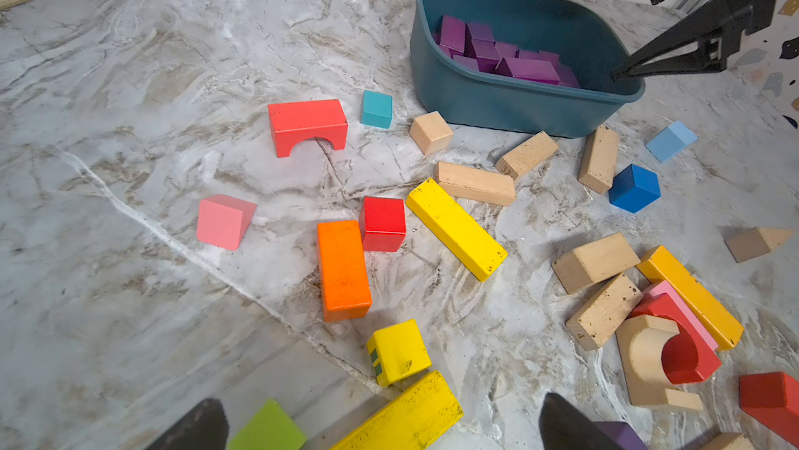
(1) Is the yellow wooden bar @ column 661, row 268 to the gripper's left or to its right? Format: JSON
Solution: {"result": "right"}
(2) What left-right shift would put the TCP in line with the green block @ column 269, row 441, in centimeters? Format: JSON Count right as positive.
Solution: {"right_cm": -6.1}
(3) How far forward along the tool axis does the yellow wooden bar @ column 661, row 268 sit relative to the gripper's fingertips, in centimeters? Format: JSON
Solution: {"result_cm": 17.6}
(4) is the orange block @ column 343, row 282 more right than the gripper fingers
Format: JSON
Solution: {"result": false}
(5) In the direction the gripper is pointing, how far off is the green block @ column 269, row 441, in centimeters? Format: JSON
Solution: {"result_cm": 4.0}
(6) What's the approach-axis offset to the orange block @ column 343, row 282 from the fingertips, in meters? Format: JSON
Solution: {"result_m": 0.098}
